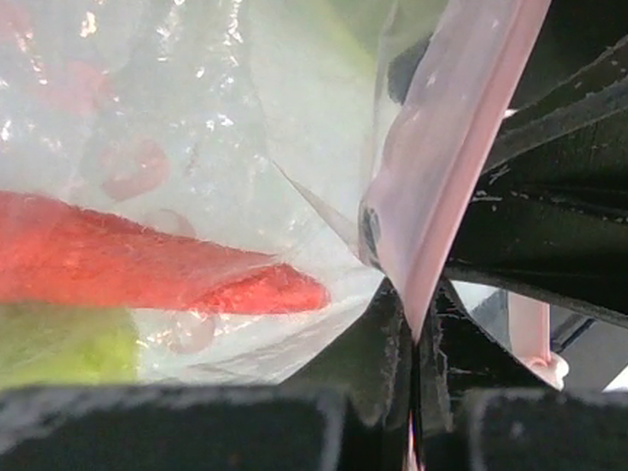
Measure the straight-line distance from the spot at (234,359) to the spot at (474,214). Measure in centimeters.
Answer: About 27.5 centimeters
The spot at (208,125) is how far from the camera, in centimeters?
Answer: About 35.1 centimeters
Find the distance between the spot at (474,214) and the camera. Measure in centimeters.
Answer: About 11.8 centimeters
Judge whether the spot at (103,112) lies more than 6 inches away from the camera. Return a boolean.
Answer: True
